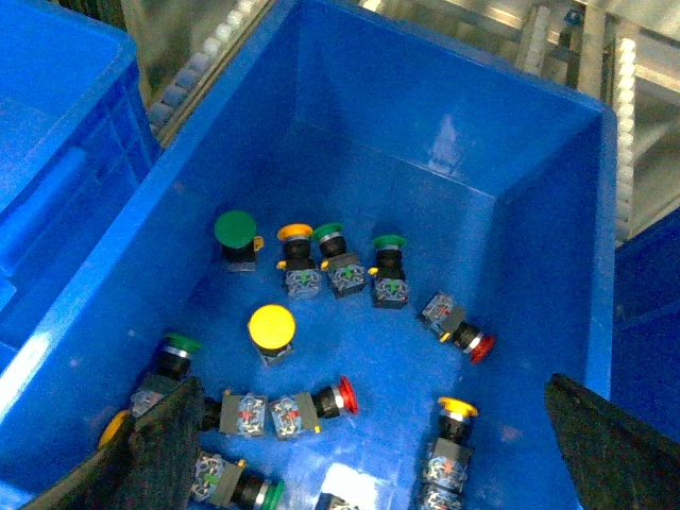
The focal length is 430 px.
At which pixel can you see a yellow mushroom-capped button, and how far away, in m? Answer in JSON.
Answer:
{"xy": [271, 327], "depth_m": 0.339}

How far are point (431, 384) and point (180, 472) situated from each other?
339mm

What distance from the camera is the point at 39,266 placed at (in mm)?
287

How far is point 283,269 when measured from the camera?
0.416 meters

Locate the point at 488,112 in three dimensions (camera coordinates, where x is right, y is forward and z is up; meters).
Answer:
(0.155, 0.440, 0.156)

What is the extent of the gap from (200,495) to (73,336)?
0.520 feet

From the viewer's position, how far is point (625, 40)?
0.770 metres

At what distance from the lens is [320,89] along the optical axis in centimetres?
48.6

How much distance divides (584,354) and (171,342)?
1.031 feet

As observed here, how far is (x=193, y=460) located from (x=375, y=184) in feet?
1.425

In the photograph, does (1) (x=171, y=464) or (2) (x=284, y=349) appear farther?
(2) (x=284, y=349)

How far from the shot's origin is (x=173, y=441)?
0.085 m

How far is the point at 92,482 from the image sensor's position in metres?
0.065

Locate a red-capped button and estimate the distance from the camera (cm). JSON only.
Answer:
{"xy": [349, 394], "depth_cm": 35.9}

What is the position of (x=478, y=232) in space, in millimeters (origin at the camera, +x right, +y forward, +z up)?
(162, 495, 34)

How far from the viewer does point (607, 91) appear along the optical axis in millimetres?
713

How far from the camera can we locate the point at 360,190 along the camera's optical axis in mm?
493

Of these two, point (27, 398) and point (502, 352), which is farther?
point (502, 352)

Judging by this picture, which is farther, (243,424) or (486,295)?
(486,295)
